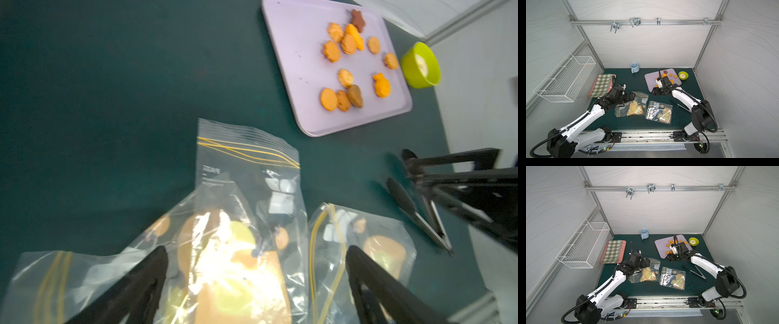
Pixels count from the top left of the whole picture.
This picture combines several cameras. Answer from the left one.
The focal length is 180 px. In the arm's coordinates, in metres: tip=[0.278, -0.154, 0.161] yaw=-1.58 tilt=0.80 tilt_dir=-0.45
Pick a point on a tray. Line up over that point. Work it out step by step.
Tray: at (294, 56)
Spot straight below the gripper: (208, 227)
Error right in the picture ≈ 0.142 m
Error up in the picture ≈ 0.281 m
Picture right, in the arm's axes = (cos(yaw), sin(yaw)) = (cos(-1.58), sin(-1.58)) = (-0.009, -1.000)
Picture up, in the arm's axes = (-sin(yaw), cos(yaw)) = (1.000, -0.009)
Move = error right * picture right + error up * picture up = 0.142 * (-0.009, -1.000) + 0.281 * (1.000, -0.009) = (0.280, -0.145) m
Target = tip + move = (0.278, -0.154) + (0.280, -0.145) = (0.558, -0.299) m
Length of the move = sqrt(0.280^2 + (-0.145)^2) = 0.315 m
Lined up already (within 0.02 m)? 0.315 >= 0.02, so no
